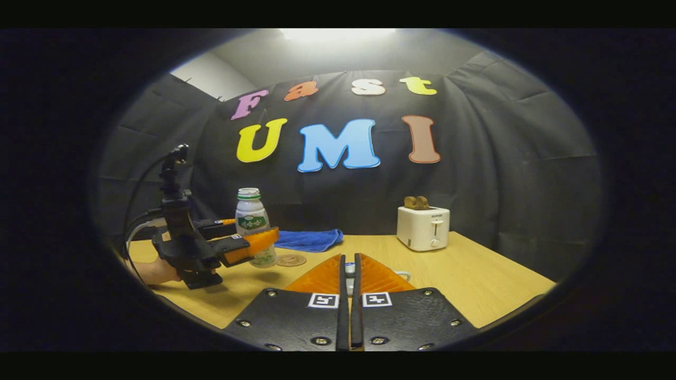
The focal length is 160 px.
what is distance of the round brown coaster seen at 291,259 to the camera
About 44.6 cm.
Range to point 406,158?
About 63.9 cm.
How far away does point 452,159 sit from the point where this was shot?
About 58.4 cm.
